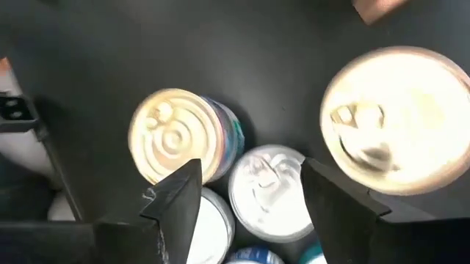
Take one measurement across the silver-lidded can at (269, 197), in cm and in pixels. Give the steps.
Real size ≈ 8.9 cm
Endpoints: (263, 145), (274, 242)
Size in pixels = √((274 - 263)² + (242 - 145)²) = 98 px
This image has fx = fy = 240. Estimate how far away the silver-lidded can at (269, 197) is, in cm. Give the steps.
Depth = focal length · real size / size in pixels = 240 · 8.9 / 98 = 21.8 cm
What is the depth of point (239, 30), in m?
0.26
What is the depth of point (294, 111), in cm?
24.0
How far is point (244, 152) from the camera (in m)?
0.26
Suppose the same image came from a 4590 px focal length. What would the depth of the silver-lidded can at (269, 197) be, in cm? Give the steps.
Depth = focal length · real size / size in pixels = 4590 · 8.9 / 98 = 416.8 cm
